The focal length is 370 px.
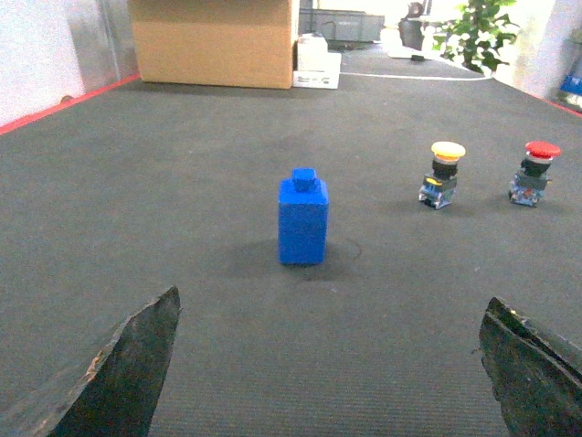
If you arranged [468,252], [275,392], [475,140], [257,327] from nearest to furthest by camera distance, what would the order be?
[275,392] → [257,327] → [468,252] → [475,140]

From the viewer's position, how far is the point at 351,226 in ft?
1.45

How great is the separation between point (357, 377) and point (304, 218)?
148mm

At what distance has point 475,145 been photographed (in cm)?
73.1

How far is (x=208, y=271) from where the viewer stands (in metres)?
0.37

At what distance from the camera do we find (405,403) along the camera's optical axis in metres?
0.25

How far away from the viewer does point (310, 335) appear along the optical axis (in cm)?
30.0

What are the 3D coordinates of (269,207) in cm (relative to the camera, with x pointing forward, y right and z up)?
(47.9, -2.8, 1.3)

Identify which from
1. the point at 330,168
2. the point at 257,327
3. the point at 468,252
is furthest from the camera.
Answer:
the point at 330,168

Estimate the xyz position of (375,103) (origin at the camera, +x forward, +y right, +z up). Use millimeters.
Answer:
(1012, 232, 314)

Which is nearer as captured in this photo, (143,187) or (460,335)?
(460,335)

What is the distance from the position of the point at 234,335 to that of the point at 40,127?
71.0 cm

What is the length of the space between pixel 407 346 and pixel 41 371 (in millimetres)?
276

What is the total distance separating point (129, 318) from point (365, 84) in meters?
1.30

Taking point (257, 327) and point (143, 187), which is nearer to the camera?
point (257, 327)

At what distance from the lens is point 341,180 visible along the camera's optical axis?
0.56 m

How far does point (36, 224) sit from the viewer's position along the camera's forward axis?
43.8 cm

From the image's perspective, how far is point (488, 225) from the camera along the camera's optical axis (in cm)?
44.9

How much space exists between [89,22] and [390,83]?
3.100ft

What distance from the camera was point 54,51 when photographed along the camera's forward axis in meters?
0.92

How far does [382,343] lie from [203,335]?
145mm

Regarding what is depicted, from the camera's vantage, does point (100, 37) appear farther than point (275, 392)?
Yes

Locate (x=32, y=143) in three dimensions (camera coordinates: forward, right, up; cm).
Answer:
(67.9, -46.7, 13.6)
